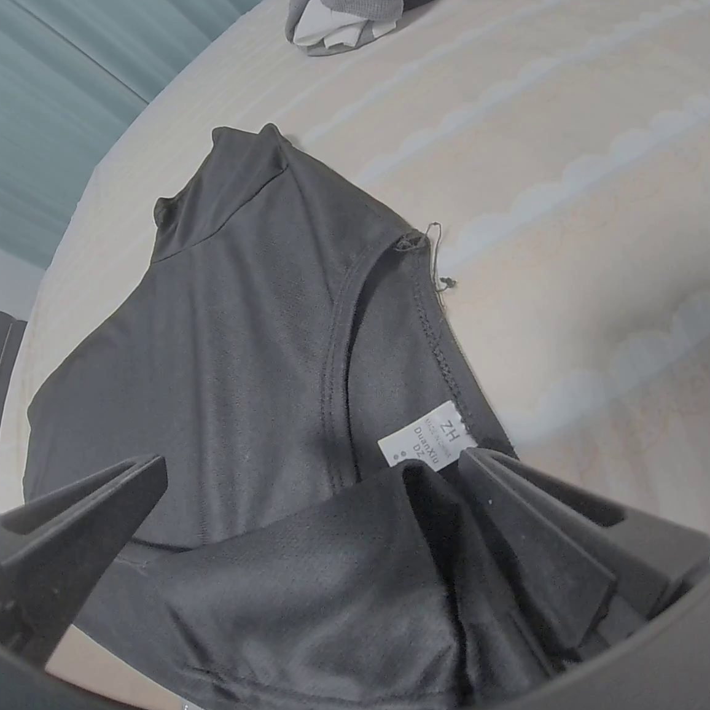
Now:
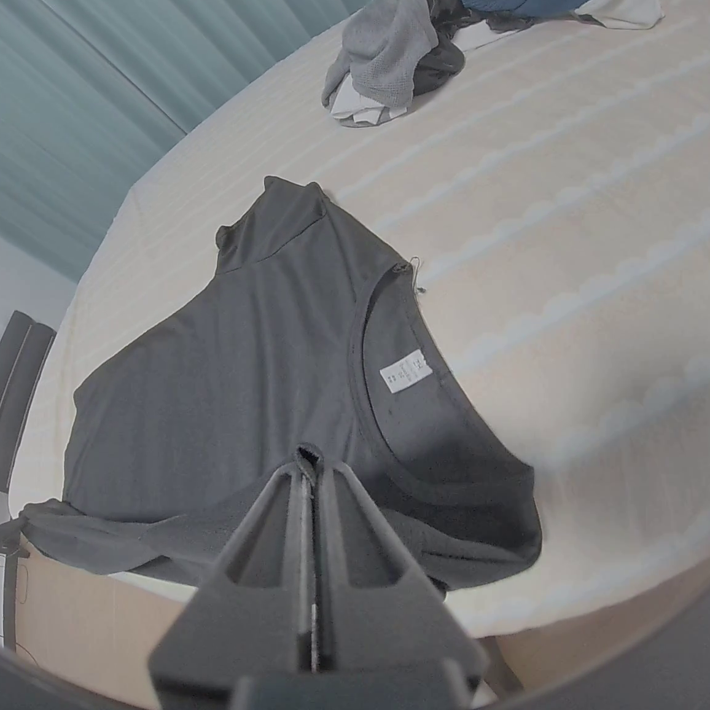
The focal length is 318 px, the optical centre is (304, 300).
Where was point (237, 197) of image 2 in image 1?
[186, 161]
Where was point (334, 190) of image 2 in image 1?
[299, 133]
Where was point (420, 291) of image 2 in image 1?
[446, 284]
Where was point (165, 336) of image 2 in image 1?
[102, 346]
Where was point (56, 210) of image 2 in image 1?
[23, 200]
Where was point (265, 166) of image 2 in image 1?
[216, 120]
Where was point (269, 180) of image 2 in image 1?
[217, 133]
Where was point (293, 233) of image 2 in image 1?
[243, 197]
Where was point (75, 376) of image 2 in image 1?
[31, 388]
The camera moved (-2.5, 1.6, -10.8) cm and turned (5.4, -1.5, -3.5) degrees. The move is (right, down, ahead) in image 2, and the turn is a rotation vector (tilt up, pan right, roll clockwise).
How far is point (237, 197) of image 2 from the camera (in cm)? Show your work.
In image 1: (186, 161)
Lens distortion: too large to triangulate
Depth by eye ≈ 52.3 cm
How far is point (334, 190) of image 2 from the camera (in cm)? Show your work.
In image 1: (299, 133)
Lens distortion: too large to triangulate
Depth by eye ≈ 36.7 cm
